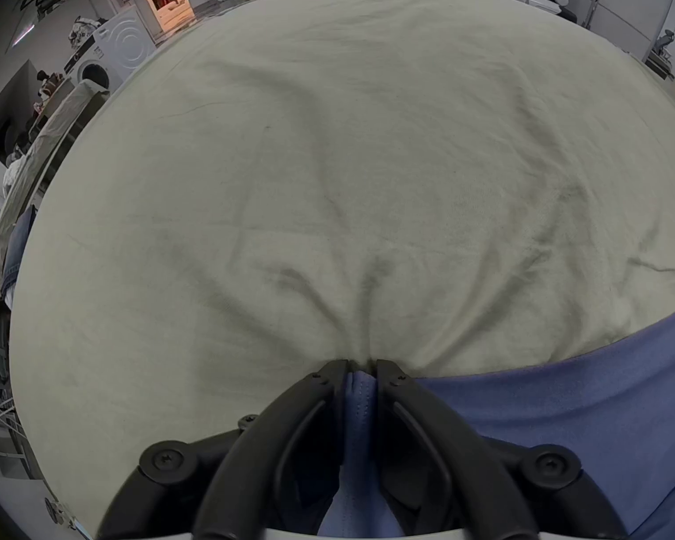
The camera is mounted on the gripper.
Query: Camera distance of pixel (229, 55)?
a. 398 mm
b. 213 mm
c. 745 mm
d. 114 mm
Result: b. 213 mm
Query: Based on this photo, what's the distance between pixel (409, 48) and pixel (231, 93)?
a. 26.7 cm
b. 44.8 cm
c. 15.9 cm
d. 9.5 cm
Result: c. 15.9 cm
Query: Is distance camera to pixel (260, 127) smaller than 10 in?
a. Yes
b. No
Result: a. Yes
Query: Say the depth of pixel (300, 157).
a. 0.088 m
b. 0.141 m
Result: b. 0.141 m
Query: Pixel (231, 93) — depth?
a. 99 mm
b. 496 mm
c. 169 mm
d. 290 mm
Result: c. 169 mm
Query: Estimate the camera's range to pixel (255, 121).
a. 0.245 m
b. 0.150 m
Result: b. 0.150 m
